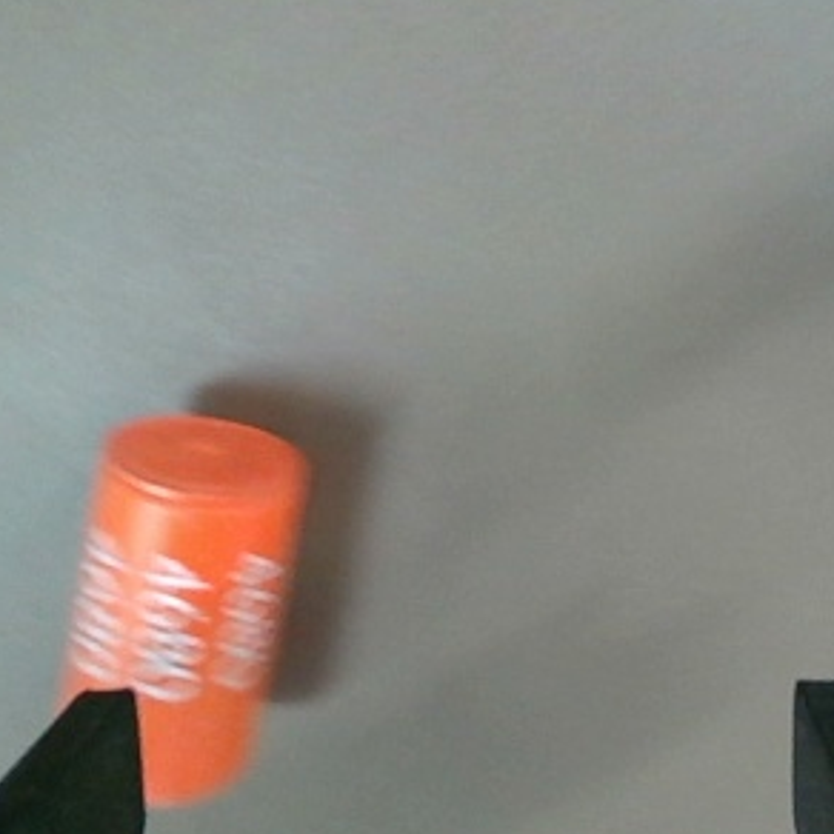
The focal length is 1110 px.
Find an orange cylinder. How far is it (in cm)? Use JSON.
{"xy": [201, 495], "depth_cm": 24.0}
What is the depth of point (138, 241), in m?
0.274
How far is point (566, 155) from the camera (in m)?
0.262
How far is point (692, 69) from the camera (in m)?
0.256
